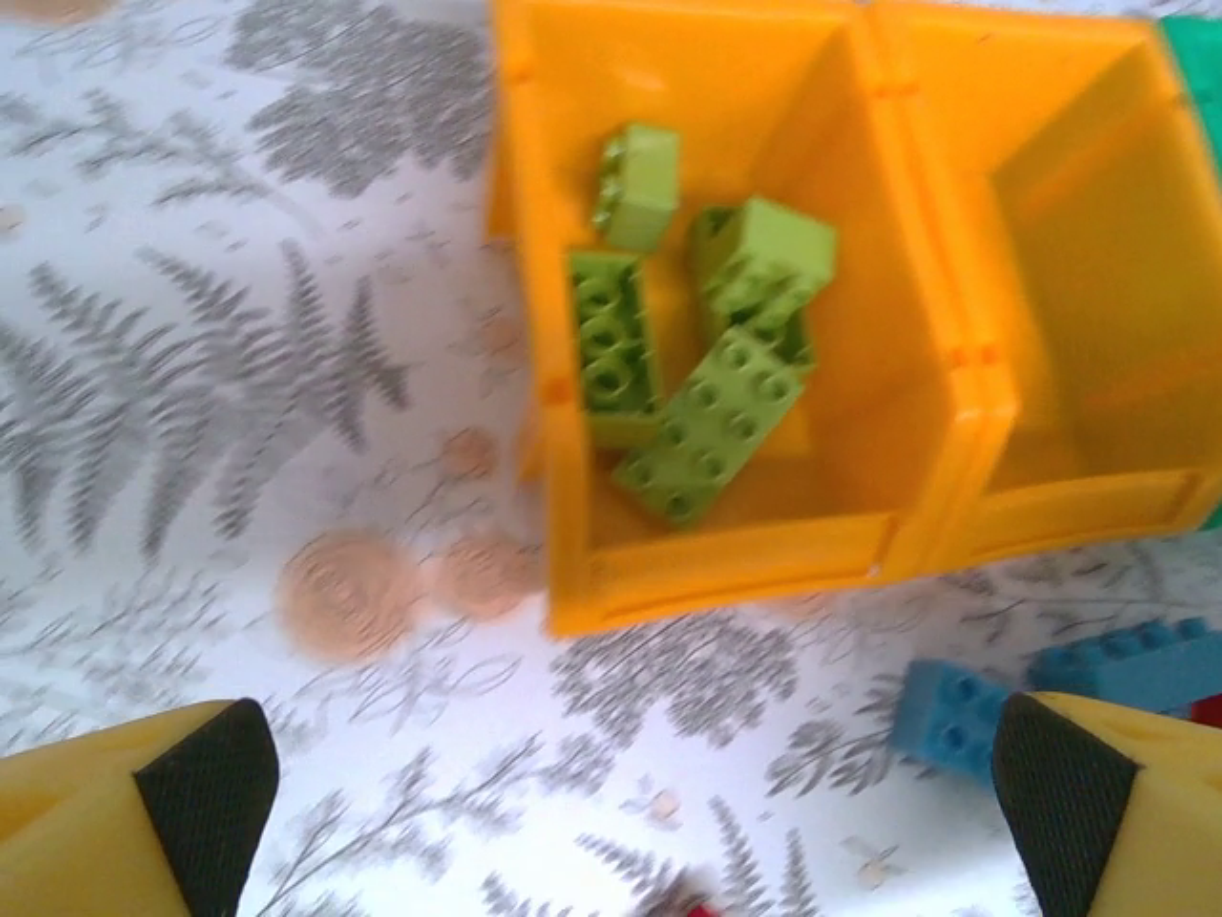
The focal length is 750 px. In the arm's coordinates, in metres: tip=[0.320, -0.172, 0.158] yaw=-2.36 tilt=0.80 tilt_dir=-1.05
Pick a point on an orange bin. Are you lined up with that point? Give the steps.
Orange bin: pixel (957, 430)
Where the gripper would land if it went straight down: (513, 714)
Offset right in the image ≈ 0.110 m
Offset up in the image ≈ 0.073 m
Image right, in the arm's axes = (cos(yaw), sin(yaw)) = (cos(-2.36), sin(-2.36)) = (-0.710, -0.704)
Image up, in the arm's axes = (-sin(yaw), cos(yaw)) = (0.704, -0.710)
Move = offset right × image right + offset up × image up = 0.110 × (-0.710, -0.704) + 0.073 × (0.704, -0.710) = (-0.027, -0.129) m
Target = tip + move = (0.320, -0.172) + (-0.027, -0.129) = (0.293, -0.301) m
Length of the move = √((-0.027)² + (-0.129)²) = 0.132 m
Lined up (within 0.02 m)? 0.132 ≥ 0.02, so no
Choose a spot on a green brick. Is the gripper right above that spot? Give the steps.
Green brick: pixel (621, 381)
Where the gripper would land if it went straight down: (513, 714)
Offset right in the image ≈ 0.027 m
Offset up in the image ≈ 0.098 m
Image right, in the arm's axes = (cos(yaw), sin(yaw)) = (cos(-2.36), sin(-2.36)) = (-0.710, -0.704)
Image up, in the arm's axes = (-sin(yaw), cos(yaw)) = (0.704, -0.710)
Move = offset right × image right + offset up × image up = 0.027 × (-0.710, -0.704) + 0.098 × (0.704, -0.710) = (0.050, -0.089) m
Target = tip + move = (0.320, -0.172) + (0.050, -0.089) = (0.370, -0.261) m
Length of the move = √(0.050² + (-0.089)²) = 0.102 m
Lined up (within 0.02 m)? 0.102 ≥ 0.02, so no
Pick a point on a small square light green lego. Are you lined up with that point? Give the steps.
Small square light green lego: pixel (638, 170)
Where the gripper would land if it went straight down: (513, 714)
Offset right in the image ≈ 0.033 m
Offset up in the image ≈ 0.173 m
Image right, in the arm's axes = (cos(yaw), sin(yaw)) = (cos(-2.36), sin(-2.36)) = (-0.710, -0.704)
Image up, in the arm's axes = (-sin(yaw), cos(yaw)) = (0.704, -0.710)
Move = offset right × image right + offset up × image up = 0.033 × (-0.710, -0.704) + 0.173 × (0.704, -0.710) = (0.098, -0.146) m
Target = tip + move = (0.320, -0.172) + (0.098, -0.146) = (0.418, -0.318) m
Length of the move = √(0.098² + (-0.146)²) = 0.176 m
Lined up (within 0.02 m)? 0.176 ≥ 0.02, so no
